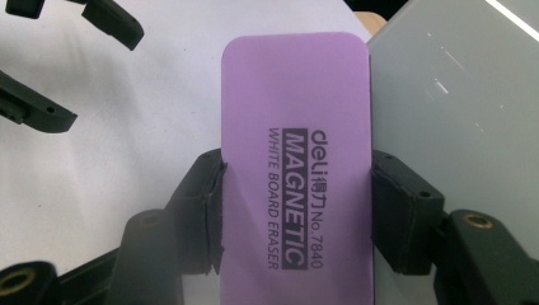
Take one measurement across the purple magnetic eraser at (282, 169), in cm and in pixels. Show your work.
Real size ≈ 4.5 cm
Opposite edges: (228, 169), (369, 169)
Size in pixels = 369 − 228 = 141 px
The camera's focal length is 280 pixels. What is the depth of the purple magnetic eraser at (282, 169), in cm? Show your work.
Distance from the camera = focal length × real size / size in pixels = 280 × 4.5 / 141 = 8.9 cm
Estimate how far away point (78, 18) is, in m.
0.277
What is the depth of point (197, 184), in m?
0.078
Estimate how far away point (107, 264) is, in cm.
6.5
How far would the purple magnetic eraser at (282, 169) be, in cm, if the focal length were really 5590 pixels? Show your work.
Distance from the camera = focal length × real size / size in pixels = 5590 × 4.5 / 141 = 178.4 cm
